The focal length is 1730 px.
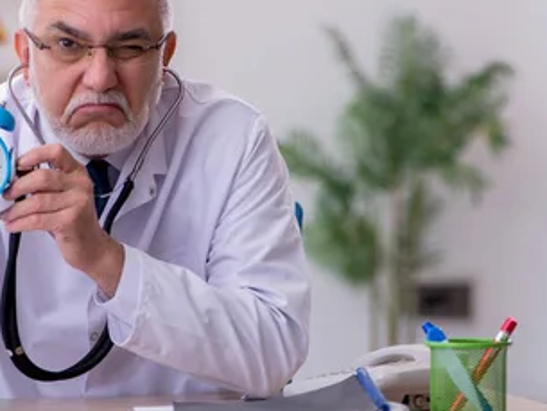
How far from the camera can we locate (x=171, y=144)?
8.95 feet

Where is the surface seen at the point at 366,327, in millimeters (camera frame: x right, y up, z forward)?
(362, -473, 6761)

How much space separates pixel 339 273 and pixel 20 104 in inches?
149

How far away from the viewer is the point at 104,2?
8.44 feet

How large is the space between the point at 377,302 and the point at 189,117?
391 centimetres

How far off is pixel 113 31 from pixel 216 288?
0.43m

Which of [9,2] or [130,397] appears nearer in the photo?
[130,397]

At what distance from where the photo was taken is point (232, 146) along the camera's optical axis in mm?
2676

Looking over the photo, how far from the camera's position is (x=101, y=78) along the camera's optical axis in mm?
2514

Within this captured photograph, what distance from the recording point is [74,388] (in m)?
2.63

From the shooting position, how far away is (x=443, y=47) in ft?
22.0

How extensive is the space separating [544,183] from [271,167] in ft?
14.3

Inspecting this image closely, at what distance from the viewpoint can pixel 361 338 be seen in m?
6.76

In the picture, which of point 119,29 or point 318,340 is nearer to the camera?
point 119,29

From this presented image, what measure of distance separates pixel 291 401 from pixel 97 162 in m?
0.64

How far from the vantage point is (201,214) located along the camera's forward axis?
266 centimetres

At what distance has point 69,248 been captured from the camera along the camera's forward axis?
2.25 m

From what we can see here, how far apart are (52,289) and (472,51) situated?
438 cm

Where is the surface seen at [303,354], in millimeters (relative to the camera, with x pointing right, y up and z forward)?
(43, -212, 2482)

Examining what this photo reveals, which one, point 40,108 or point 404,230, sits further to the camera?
point 404,230

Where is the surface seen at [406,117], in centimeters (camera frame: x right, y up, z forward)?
(48, 32, 631)
